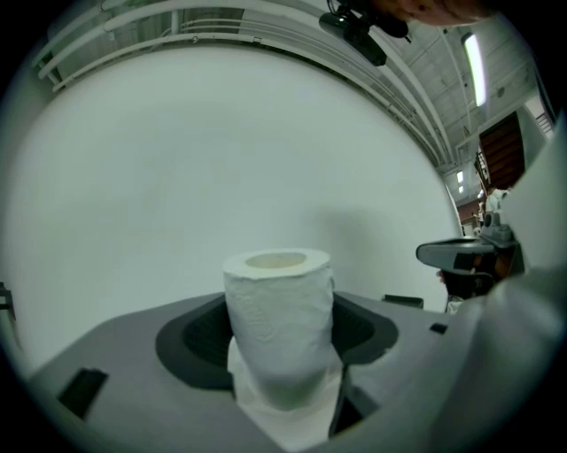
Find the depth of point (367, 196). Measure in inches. 12.1 inches
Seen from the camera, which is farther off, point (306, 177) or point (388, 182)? point (388, 182)
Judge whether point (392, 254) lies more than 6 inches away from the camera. yes
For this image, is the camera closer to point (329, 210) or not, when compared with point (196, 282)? no
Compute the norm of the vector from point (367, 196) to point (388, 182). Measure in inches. 7.5 inches
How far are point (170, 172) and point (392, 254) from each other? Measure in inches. 19.8 inches
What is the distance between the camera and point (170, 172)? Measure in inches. 6.3 inches
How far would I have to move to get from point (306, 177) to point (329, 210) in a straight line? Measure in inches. 3.0 inches
